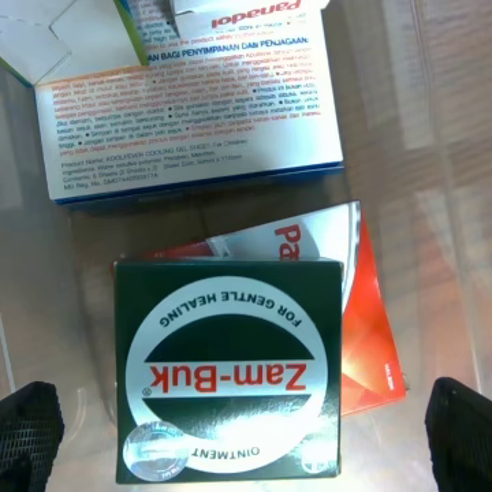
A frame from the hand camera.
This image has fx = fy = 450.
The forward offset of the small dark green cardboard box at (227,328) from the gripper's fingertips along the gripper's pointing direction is 3 centimetres.
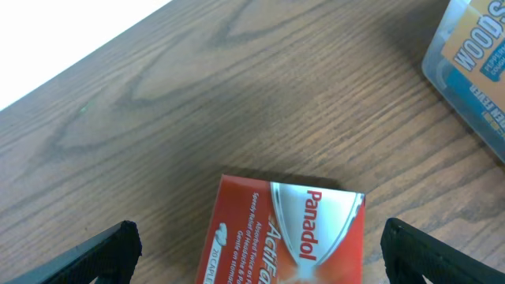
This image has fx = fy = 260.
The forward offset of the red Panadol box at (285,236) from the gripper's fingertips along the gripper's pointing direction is 3 centimetres.
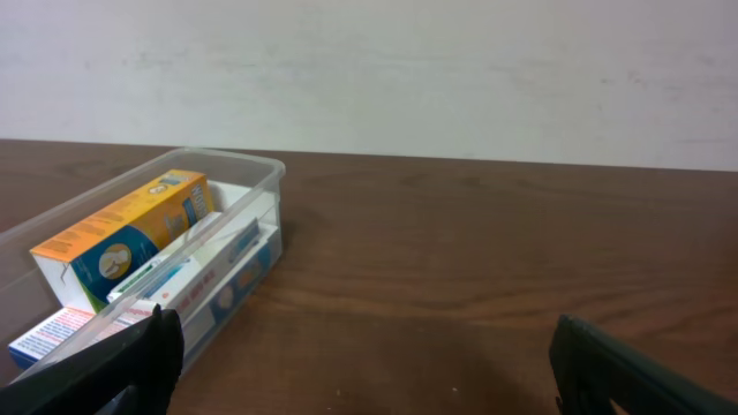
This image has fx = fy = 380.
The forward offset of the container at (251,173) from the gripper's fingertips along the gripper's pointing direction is 27 centimetres.
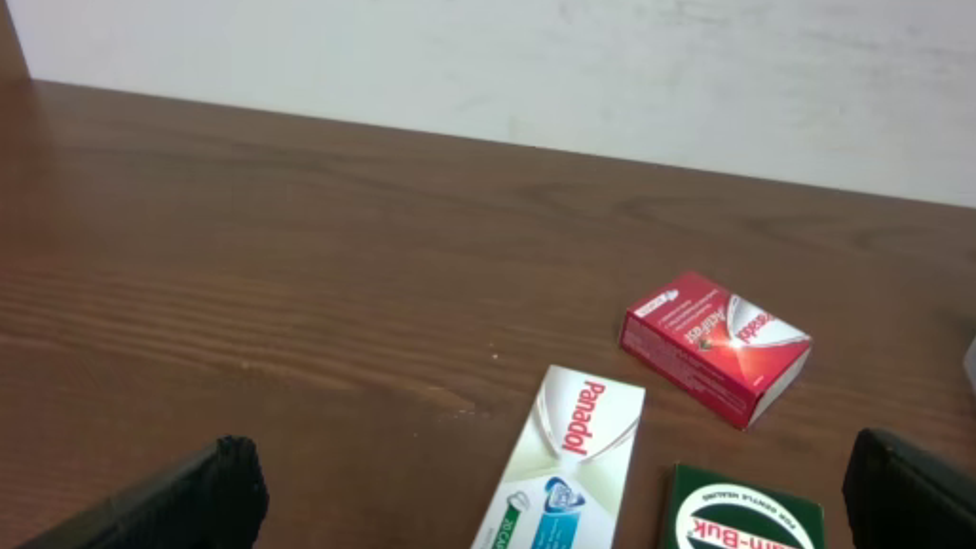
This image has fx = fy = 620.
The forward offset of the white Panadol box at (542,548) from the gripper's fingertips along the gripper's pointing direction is 9 centimetres.
